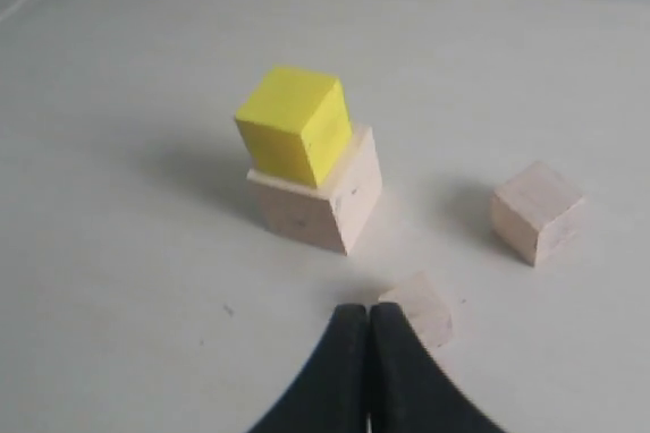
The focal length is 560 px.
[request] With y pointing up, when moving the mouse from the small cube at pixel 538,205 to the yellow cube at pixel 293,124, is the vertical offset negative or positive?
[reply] positive
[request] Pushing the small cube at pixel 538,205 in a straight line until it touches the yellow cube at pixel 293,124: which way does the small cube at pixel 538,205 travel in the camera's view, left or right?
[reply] left
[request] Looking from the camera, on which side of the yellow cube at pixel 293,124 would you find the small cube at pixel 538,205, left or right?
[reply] right
